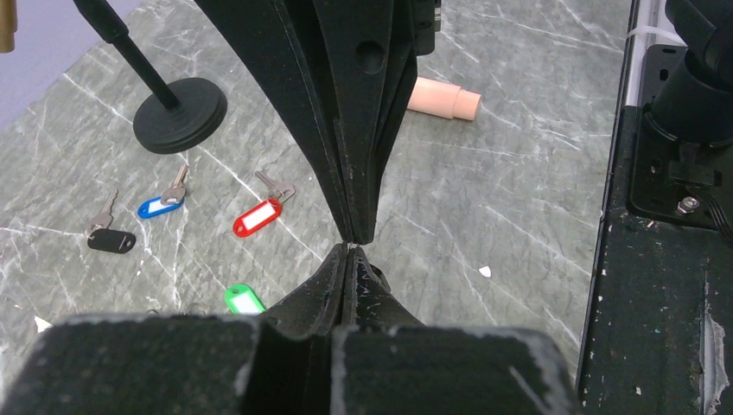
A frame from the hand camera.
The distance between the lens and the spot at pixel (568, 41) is 403 mm.
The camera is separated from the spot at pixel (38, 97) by 517 mm.
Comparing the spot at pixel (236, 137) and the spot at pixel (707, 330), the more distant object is the spot at pixel (236, 137).
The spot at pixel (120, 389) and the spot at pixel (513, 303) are 281 mm apart.
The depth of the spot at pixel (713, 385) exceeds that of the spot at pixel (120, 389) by 195 mm.
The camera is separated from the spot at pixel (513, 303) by 274 mm.
